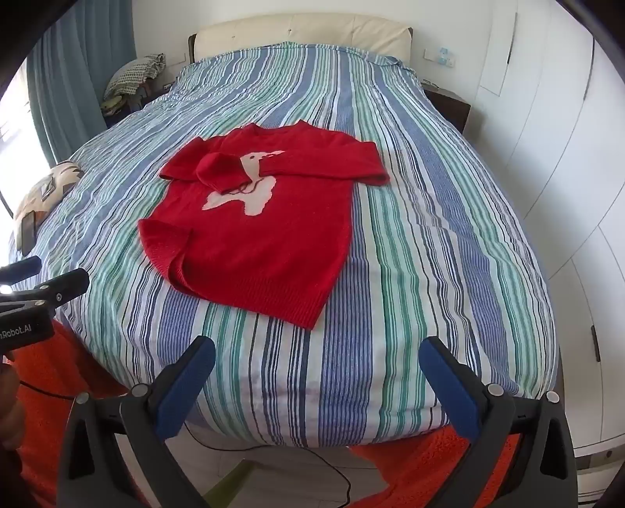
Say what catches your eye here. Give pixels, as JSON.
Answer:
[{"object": "loose thread", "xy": [246, 190]}, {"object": "wardrobe doors", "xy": [566, 156]}]

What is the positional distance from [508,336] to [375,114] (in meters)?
0.70

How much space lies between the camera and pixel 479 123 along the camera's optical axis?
1.32m

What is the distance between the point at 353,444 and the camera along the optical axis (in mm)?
231

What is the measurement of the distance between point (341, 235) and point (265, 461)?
2.082 feet

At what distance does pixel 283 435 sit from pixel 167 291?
22.9cm

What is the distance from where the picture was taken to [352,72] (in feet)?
3.32

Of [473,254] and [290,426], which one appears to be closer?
[290,426]

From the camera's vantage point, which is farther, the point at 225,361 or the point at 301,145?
the point at 301,145

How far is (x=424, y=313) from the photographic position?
265 millimetres

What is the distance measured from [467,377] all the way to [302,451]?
660 mm

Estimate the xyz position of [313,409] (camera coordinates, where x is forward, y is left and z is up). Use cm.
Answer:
(22.3, 0.3, -14.6)

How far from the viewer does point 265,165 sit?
0.42 m

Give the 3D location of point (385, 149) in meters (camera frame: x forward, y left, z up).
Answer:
(0.475, -0.156, 0.268)

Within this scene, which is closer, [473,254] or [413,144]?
[473,254]

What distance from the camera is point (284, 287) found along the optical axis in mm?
274

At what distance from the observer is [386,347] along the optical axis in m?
0.24

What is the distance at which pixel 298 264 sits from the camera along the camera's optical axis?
29.0 cm
